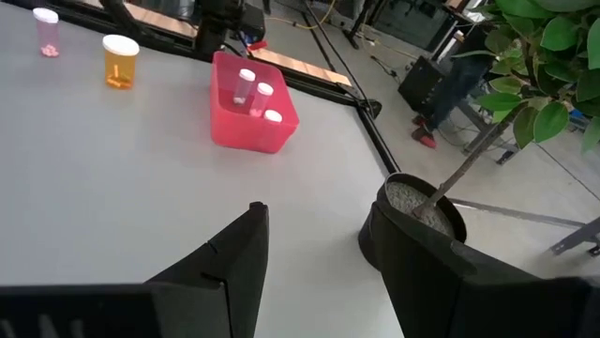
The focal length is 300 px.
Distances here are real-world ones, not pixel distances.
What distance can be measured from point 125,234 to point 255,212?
27.0 centimetres

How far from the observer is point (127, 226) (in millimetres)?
313

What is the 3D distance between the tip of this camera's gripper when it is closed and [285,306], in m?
0.25

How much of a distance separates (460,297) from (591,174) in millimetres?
5303

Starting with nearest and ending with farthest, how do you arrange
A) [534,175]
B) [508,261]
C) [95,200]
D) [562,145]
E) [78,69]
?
[95,200] → [78,69] → [508,261] → [534,175] → [562,145]

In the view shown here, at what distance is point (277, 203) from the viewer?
0.42m

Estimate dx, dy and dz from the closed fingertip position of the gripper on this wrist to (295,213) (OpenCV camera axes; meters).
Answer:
(-0.012, 0.046, 0.312)

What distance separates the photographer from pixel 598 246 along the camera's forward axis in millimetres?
2497

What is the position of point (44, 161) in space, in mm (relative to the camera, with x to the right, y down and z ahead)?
(-273, -5, 327)

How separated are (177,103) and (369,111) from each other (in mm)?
440

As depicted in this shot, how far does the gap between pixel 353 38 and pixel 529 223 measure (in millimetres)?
3022

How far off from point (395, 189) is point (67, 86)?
0.47 metres

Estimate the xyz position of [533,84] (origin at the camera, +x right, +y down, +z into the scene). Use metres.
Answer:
(0.173, -0.060, 0.221)

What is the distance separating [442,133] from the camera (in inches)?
123.20

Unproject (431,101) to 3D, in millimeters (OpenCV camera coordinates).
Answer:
(1418, -679, 3211)

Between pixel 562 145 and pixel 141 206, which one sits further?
pixel 562 145

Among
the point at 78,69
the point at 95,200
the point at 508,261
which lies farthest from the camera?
the point at 508,261

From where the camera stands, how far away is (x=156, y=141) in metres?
0.41

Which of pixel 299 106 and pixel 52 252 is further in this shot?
pixel 299 106

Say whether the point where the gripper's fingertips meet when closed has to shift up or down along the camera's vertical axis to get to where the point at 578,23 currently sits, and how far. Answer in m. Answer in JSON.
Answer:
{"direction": "up", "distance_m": 0.104}

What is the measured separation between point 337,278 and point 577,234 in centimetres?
291.0

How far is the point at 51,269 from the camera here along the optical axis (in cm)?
26.0

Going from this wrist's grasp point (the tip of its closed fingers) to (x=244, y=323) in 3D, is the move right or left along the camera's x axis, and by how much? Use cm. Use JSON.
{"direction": "left", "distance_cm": 2.4}

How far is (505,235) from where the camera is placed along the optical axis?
2201mm

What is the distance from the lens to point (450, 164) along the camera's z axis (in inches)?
104.40

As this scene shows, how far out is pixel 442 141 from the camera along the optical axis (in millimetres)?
2980

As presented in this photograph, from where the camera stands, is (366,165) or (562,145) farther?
(562,145)
